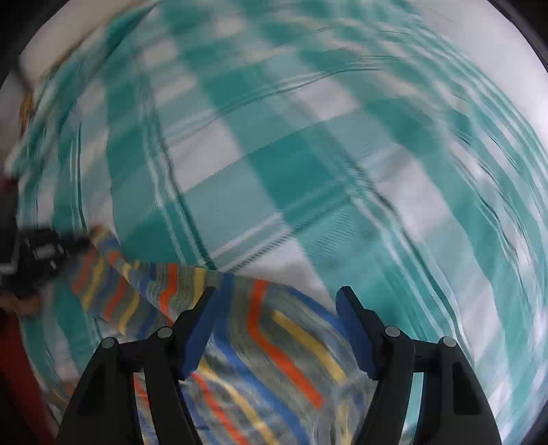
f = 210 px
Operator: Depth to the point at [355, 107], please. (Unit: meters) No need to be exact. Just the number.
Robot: 0.21
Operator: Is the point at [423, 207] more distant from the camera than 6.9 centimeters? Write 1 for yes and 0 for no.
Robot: 1
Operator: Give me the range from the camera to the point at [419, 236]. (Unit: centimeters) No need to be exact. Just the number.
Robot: 16
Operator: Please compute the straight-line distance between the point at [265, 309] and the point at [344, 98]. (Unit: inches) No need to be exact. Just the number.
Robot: 10
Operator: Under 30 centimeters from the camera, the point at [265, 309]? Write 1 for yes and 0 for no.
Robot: 1
